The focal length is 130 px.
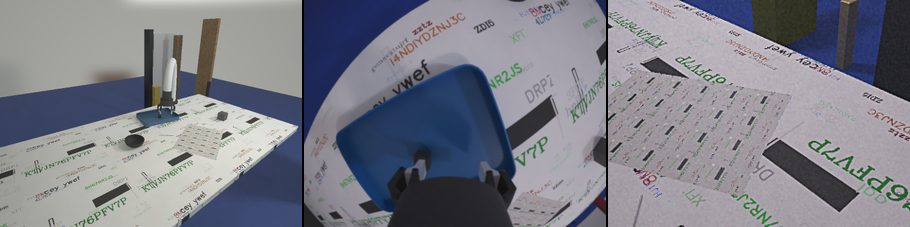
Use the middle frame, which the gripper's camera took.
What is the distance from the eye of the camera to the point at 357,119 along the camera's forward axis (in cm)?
14.8

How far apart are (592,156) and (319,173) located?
29.12 inches

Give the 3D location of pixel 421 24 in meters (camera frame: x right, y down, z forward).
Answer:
(-0.048, -0.125, 0.152)

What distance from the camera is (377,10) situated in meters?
0.845

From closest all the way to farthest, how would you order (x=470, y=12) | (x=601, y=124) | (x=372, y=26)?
(x=470, y=12)
(x=601, y=124)
(x=372, y=26)

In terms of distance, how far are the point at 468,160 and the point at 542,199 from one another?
0.214m

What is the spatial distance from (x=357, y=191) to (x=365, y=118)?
0.187m

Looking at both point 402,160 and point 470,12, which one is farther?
point 402,160

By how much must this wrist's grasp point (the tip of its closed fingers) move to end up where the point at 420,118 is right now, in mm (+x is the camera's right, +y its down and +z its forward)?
(-43, -60, 20)

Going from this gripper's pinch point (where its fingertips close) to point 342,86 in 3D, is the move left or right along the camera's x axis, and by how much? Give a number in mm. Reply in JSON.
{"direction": "left", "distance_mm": 191}

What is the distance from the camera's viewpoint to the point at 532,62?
0.524ft

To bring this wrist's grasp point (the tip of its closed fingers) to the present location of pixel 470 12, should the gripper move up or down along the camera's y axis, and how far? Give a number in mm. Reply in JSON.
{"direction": "up", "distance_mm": 211}

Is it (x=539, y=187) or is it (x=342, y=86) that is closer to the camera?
(x=342, y=86)

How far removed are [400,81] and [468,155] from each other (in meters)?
0.140

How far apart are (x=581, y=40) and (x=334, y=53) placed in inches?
72.03

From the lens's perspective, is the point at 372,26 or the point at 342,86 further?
the point at 372,26

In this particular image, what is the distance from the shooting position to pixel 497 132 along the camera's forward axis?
173 mm

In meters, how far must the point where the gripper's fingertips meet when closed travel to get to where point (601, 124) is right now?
0.363

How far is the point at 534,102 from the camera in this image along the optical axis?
16.9cm

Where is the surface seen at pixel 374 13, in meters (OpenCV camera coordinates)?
(-0.778, -0.966, 0.849)

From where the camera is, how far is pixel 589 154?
7.39 inches

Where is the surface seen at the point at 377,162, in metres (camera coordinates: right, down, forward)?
(-0.131, 0.082, 0.183)

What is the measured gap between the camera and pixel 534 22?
148mm

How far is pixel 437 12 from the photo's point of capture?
14.8 cm

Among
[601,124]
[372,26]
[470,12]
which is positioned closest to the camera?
[470,12]

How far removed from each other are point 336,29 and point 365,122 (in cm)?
173.3

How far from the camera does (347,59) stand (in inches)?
36.24
